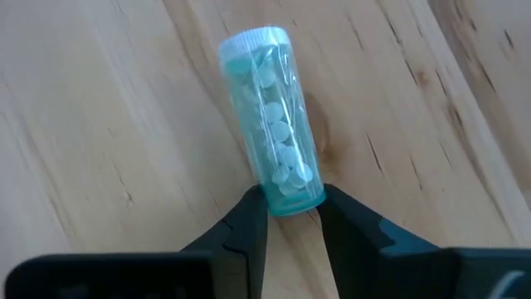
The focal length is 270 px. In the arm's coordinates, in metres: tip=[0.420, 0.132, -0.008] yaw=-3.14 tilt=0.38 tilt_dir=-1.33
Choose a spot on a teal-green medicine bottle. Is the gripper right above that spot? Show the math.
Teal-green medicine bottle: pixel (270, 125)
Spot straight below the gripper: (297, 195)
Error right in the image ≈ -0.009 m
Error up in the image ≈ 0.026 m
Image right, in the arm's axes = (cos(yaw), sin(yaw)) = (cos(-3.14), sin(-3.14)) = (-1.000, -0.002)
Image up, in the arm's axes = (-sin(yaw), cos(yaw)) = (0.002, -1.000)
Move = error right × image right + error up × image up = -0.009 × (-1.000, -0.002) + 0.026 × (0.002, -1.000) = (0.009, -0.026) m
Goal = tip + move = (0.420, 0.132) + (0.009, -0.026) = (0.429, 0.106) m
Length of the move = √(0.009² + (-0.026)²) = 0.028 m
Lined up (within 0.02 m)? 0.028 ≥ 0.02, so no
